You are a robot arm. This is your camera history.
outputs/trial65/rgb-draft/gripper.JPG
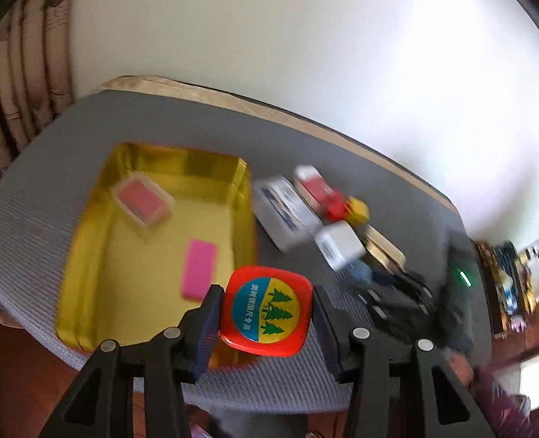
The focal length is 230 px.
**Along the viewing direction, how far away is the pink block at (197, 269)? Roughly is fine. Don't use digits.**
Two hundred seven millimetres

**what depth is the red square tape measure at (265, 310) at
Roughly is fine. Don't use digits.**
One hundred four millimetres

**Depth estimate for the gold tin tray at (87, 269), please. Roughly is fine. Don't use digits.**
One hundred seventy-one millimetres

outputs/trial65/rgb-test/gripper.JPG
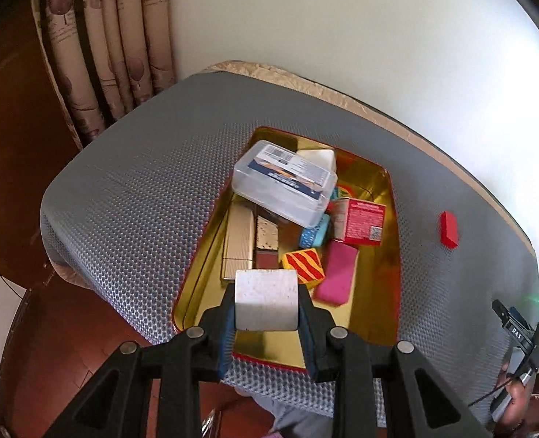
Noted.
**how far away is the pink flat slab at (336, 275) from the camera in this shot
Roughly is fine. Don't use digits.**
Two hundred eleven millimetres

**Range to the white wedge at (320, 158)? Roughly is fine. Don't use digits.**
Two hundred fifty-seven millimetres

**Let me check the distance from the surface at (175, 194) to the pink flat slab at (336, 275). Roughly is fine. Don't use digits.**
Two hundred four millimetres

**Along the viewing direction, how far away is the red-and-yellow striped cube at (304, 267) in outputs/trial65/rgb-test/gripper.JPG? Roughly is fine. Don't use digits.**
One hundred ninety millimetres

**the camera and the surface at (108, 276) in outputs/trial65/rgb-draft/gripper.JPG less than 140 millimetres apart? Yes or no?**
No

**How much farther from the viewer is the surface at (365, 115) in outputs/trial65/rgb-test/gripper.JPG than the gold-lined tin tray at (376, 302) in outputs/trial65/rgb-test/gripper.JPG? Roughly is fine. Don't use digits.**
Two hundred thirty-two millimetres

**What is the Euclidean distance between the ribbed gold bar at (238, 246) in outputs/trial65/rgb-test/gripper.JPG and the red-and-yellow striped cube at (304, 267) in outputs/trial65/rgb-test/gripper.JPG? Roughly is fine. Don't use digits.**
Sixty-three millimetres

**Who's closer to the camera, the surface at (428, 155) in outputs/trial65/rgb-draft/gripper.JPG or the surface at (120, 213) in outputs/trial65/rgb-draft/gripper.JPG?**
The surface at (120, 213) in outputs/trial65/rgb-draft/gripper.JPG

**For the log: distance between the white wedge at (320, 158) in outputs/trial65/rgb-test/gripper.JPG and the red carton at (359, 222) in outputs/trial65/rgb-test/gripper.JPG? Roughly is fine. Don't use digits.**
Ninety-five millimetres

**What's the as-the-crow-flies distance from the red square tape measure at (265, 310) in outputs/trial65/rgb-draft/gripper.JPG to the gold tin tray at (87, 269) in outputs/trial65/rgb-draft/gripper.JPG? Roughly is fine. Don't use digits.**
One hundred ninety-nine millimetres

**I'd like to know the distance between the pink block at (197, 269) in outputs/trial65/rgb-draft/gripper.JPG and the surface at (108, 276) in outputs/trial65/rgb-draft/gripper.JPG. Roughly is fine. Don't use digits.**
One hundred one millimetres

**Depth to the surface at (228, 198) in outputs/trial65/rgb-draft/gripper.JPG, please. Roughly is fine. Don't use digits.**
Two hundred eighty-eight millimetres

